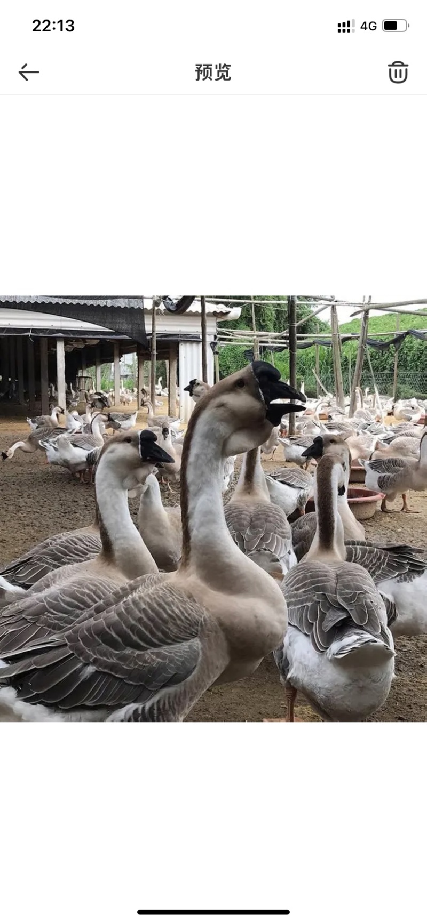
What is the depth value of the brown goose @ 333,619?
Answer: approx. 210cm
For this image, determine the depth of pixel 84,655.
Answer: approx. 173cm
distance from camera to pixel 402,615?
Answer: approx. 267cm
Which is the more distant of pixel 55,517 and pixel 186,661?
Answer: pixel 55,517
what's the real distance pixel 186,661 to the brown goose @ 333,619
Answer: approx. 56cm
